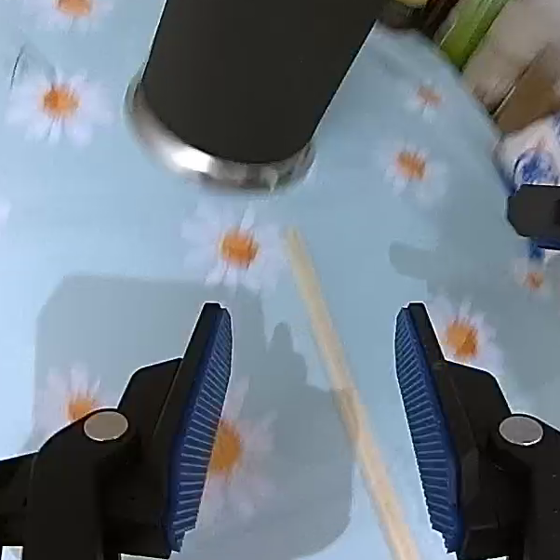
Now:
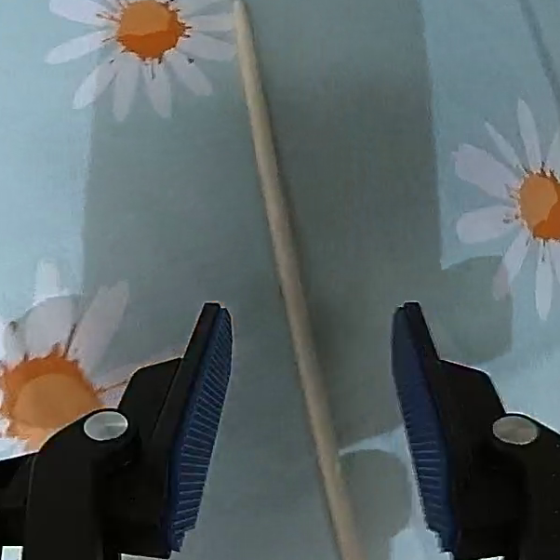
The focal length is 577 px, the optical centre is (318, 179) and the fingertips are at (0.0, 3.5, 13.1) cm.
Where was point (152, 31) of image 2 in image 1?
[241, 249]
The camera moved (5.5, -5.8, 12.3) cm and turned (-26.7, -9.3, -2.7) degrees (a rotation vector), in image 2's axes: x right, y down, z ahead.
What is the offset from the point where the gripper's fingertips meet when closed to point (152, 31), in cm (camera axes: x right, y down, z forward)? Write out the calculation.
Same point in image 1: (241, 249)
Lens distortion: noticeable, but triangulation still works here
With the camera's turn undone = (241, 249) rotated by (26.7, 9.3, 2.7) degrees = (339, -30)
Shift in x = 339 - 152 = 187 px
Pixels from centre = 339 - 318 = 21 px
Depth = (focal length * move right - pixels from centre * move ahead) / shift = (577 * 5.5 - 21 * 12.3) / 187 = (3173.5 - 258.3) / 187 = 2915.2 / 187 = 15.6 cm
Right of the camera ~ -4.8 cm
Down from the camera ~ -4.2 cm
From the fingertips = (right, down, depth) - fingertips = (-4.8, -4.2, 15.6) - (0.0, 3.5, 13.1) = (-4.8, -7.7, 2.5) cm
If I closed now, would that point be between the fingertips? no
